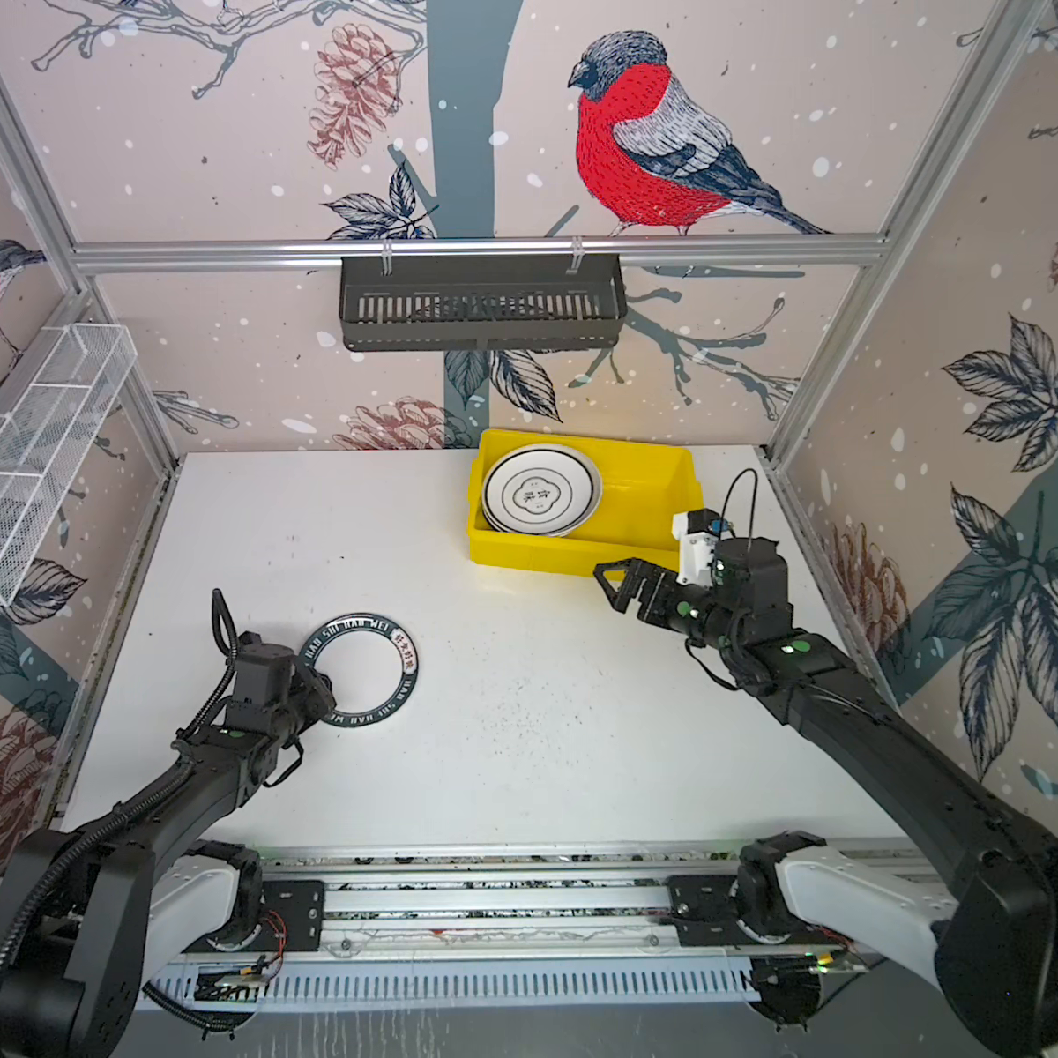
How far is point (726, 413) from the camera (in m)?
1.232
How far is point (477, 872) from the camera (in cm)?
79.3
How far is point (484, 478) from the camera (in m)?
1.113
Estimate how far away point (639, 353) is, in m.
1.137
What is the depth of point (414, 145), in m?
0.888
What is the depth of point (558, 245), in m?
0.963
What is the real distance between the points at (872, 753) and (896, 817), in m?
0.046
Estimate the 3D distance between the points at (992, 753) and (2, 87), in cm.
148.0
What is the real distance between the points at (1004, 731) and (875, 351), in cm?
58.3
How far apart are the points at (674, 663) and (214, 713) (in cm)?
66.3
